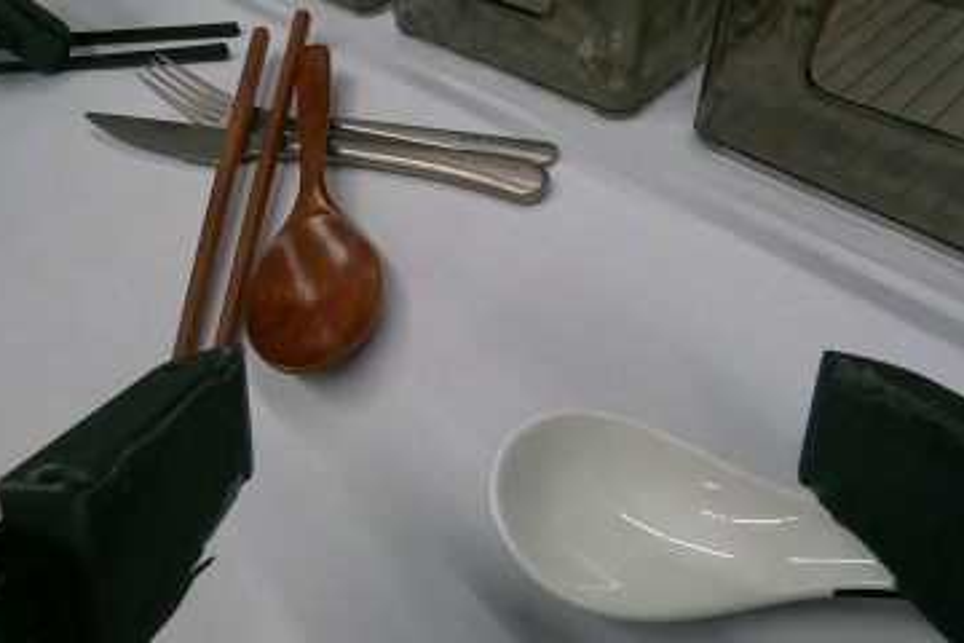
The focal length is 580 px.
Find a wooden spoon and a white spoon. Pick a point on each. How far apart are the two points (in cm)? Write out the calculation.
Wooden spoon: at (314, 296), depth ≈ 17.0 cm
White spoon: at (649, 531), depth ≈ 12.2 cm
Gap across the image ≈ 9.8 cm
Depth gap = 17.0 - 12.2 = 4.8 cm
Total distance = √(gap across the image² + depth gap²) = √(9.8² + 4.8²) = 10.9 cm
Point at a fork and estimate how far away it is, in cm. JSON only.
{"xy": [204, 103], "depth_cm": 27.9}
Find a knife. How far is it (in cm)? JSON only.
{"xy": [502, 178], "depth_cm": 20.6}
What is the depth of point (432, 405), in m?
0.157
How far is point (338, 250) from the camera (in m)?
0.180
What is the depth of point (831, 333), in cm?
15.3
